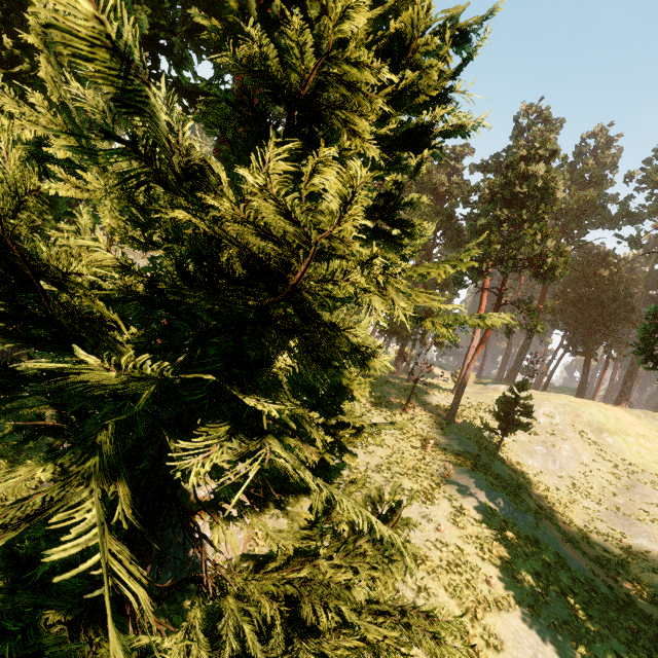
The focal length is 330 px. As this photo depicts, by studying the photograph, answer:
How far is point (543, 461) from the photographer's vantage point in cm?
2736

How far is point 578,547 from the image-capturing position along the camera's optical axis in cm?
1820

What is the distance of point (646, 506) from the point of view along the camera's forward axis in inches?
917

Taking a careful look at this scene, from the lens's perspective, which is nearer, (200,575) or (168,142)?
(168,142)

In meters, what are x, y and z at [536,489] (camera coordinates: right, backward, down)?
(14.97, -23.78, 11.63)

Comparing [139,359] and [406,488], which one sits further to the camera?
[406,488]

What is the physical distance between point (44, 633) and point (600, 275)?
6317cm

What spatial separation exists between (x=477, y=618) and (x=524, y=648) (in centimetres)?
160

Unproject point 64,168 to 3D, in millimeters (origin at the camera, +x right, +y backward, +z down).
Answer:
(-3164, -3932, -1923)

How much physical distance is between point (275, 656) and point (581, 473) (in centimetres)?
3181

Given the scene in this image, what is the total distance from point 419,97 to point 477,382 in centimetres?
4772

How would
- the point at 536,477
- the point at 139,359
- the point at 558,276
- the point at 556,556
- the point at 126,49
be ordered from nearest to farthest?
1. the point at 139,359
2. the point at 126,49
3. the point at 556,556
4. the point at 558,276
5. the point at 536,477

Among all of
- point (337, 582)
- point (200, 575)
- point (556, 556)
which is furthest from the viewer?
point (556, 556)

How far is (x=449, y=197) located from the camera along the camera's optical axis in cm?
4862

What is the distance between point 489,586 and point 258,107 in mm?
16529

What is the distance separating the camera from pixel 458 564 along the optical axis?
12.8 meters

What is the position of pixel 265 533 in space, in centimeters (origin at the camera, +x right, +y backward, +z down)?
(-100, -522, 324)

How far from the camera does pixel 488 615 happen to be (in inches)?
454

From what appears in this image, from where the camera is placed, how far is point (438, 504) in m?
15.7

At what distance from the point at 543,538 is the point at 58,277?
2114 cm

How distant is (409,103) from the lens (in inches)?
139

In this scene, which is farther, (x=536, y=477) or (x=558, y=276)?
(x=536, y=477)

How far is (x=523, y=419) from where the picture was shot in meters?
31.5
